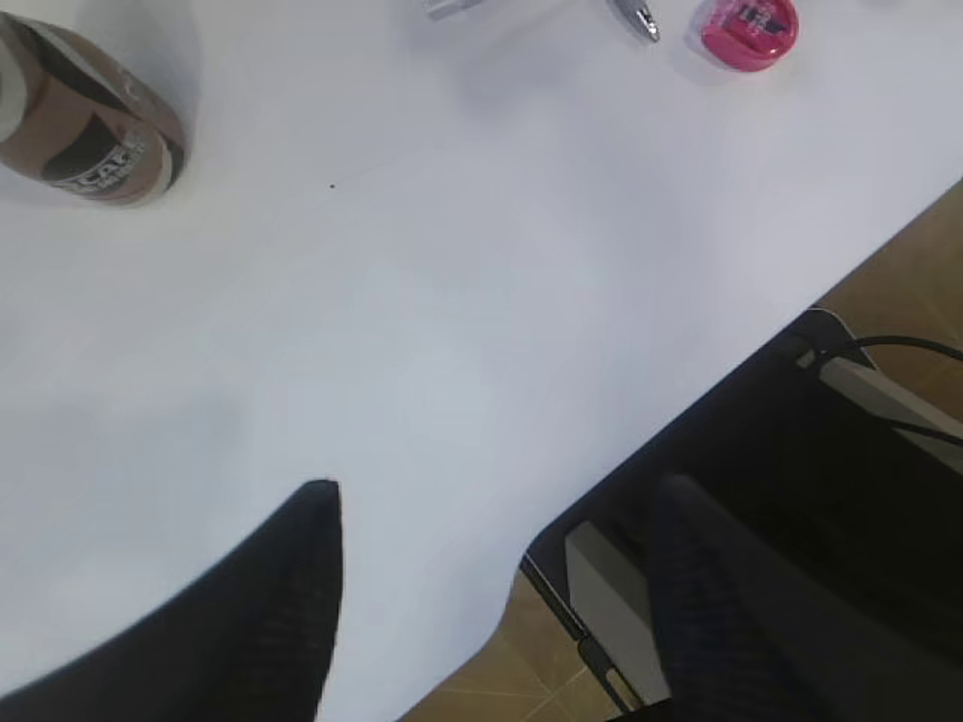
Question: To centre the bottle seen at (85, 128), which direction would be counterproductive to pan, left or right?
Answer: right

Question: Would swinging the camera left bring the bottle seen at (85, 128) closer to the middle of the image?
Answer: yes

